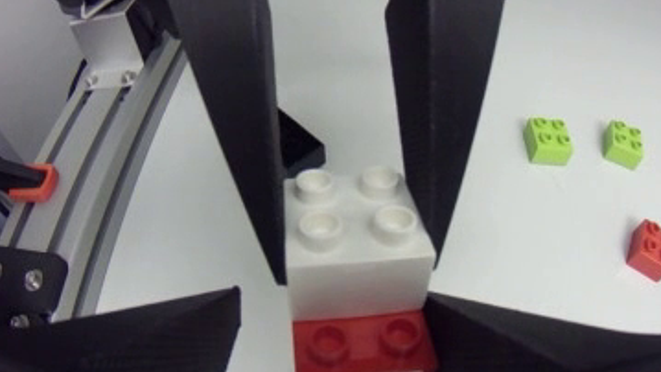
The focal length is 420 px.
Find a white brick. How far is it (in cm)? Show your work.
Location: (359, 255)
Endpoints: (285, 246), (428, 237)
Size in pixels = sqrt((428 - 285)^2 + (246 - 237)^2) = 143 px
Physical size: about 3.0 cm
Depth = focal length * physical size / size in pixels = 420 * 3.0 / 143 = 8.8 cm
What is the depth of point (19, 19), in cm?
103.0
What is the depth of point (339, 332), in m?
0.088
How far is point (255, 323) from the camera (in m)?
0.231
